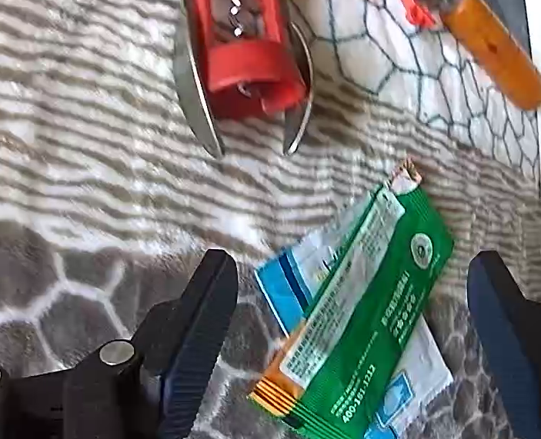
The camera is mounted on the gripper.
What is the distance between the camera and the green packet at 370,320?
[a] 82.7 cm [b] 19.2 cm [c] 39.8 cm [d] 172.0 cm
b
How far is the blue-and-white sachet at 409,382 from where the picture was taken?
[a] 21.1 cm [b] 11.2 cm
a
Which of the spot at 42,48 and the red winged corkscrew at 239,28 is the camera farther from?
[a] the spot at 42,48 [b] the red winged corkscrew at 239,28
b
